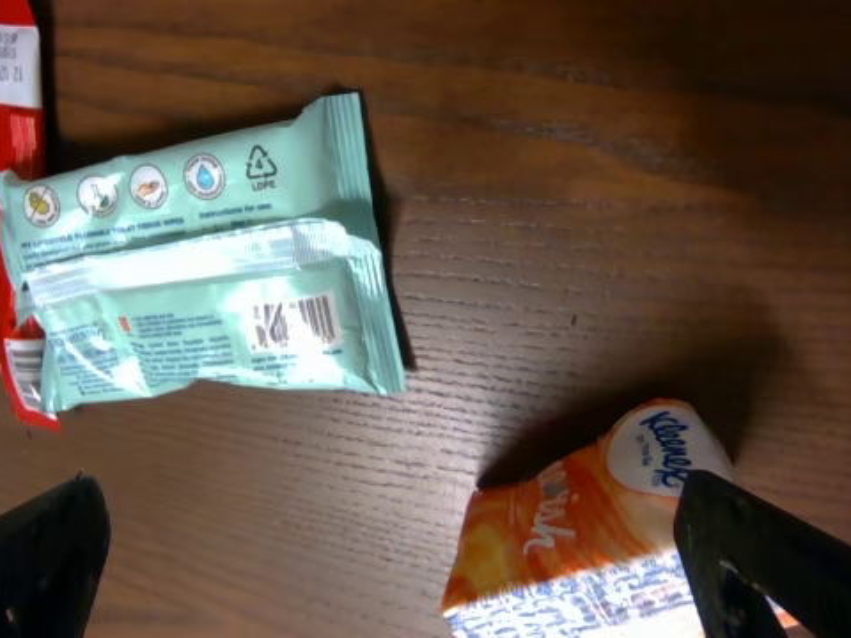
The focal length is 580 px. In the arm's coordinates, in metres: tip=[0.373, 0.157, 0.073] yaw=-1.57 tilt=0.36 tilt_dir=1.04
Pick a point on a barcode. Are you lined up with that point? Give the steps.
Barcode: pixel (298, 321)
Where the gripper would land: (469, 367)
Error right in the image ~ -0.048 m
Error up in the image ~ 0.014 m
Image right, in the arm's axes = (cos(yaw), sin(yaw)) = (cos(-1.57), sin(-1.57)) = (0.001, -1.000)
Image up, in the arm's axes = (-sin(yaw), cos(yaw)) = (1.000, 0.001)
Move = error right * image right + error up * image up = -0.048 * (0.001, -1.000) + 0.014 * (1.000, 0.001) = (0.014, 0.048) m
New position = tip + move = (0.373, 0.157) + (0.014, 0.048) = (0.387, 0.205) m
Length of the move = sqrt(0.014**2 + 0.048**2) = 0.050 m
Lined up (within 0.02 m)? 0.050 >= 0.02, so no
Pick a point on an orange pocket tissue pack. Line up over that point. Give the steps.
Orange pocket tissue pack: pixel (566, 566)
Where the gripper would land: (469, 367)
Error right in the image ~ 0.031 m
Error up in the image ~ -0.026 m
Image right, in the arm's axes = (cos(yaw), sin(yaw)) = (cos(-1.57), sin(-1.57)) = (0.001, -1.000)
Image up, in the arm's axes = (-sin(yaw), cos(yaw)) = (1.000, 0.001)
Move = error right * image right + error up * image up = 0.031 * (0.001, -1.000) + (-0.026) * (1.000, 0.001) = (-0.026, -0.031) m
New position = tip + move = (0.373, 0.157) + (-0.026, -0.031) = (0.347, 0.126) m
Length of the move = sqrt((-0.026)**2 + (-0.031)**2) = 0.040 m
Lined up before moving (within 0.02 m)? 0.040 >= 0.02, so no
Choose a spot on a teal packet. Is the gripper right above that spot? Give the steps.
Teal packet: pixel (250, 307)
Where the gripper would land: (469, 367)
Error right in the image ~ -0.062 m
Error up in the image ~ 0.018 m
Image right, in the arm's axes = (cos(yaw), sin(yaw)) = (cos(-1.57), sin(-1.57)) = (0.001, -1.000)
Image up, in the arm's axes = (-sin(yaw), cos(yaw)) = (1.000, 0.001)
Move = error right * image right + error up * image up = -0.062 * (0.001, -1.000) + 0.018 * (1.000, 0.001) = (0.018, 0.062) m
New position = tip + move = (0.373, 0.157) + (0.018, 0.062) = (0.391, 0.219) m
Length of the move = sqrt(0.018**2 + 0.062**2) = 0.065 m
Lined up (within 0.02 m)? 0.065 >= 0.02, so no
